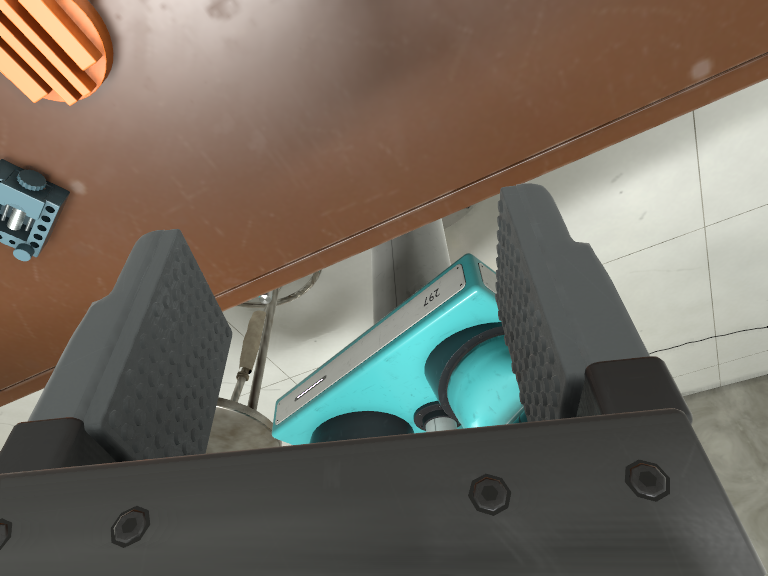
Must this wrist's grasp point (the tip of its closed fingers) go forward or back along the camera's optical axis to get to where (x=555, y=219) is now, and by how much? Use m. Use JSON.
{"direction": "back", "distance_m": 0.027}

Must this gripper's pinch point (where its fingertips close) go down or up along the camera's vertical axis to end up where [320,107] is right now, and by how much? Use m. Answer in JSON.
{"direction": "up", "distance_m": 0.105}

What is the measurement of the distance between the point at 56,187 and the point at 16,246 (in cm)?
5.4

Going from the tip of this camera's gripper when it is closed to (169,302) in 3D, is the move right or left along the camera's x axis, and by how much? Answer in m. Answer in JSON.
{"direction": "left", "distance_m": 0.037}

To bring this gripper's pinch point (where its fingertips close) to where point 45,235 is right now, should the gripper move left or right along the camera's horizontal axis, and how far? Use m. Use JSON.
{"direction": "left", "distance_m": 0.222}

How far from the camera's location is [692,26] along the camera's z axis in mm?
295

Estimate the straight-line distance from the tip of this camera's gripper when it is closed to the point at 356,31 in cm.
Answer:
21.0

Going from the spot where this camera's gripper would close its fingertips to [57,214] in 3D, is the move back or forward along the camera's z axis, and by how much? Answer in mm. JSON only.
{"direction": "forward", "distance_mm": 217}

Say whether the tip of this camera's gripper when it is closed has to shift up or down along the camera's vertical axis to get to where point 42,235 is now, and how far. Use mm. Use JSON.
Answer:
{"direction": "up", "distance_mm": 31}

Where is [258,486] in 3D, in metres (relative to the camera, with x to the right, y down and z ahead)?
(-0.016, 0.025, 0.065)

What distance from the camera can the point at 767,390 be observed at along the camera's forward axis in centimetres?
223.1

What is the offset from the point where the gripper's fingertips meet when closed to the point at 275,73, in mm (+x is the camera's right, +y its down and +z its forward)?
(-55, -120, 173)

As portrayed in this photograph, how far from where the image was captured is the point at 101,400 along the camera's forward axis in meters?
0.087

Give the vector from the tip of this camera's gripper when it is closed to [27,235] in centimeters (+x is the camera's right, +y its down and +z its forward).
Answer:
(-23.9, -3.1, 23.0)

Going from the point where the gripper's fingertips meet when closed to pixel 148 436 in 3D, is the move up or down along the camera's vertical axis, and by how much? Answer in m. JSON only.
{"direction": "down", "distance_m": 0.033}

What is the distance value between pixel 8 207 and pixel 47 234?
0.029 m

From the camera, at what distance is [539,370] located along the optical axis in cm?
9.5

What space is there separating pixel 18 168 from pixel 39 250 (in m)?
0.058

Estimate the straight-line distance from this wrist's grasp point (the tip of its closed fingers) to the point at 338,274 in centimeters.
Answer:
164.2

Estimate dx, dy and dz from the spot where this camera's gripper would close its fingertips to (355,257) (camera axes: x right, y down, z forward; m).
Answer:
(-0.085, -0.095, 1.585)
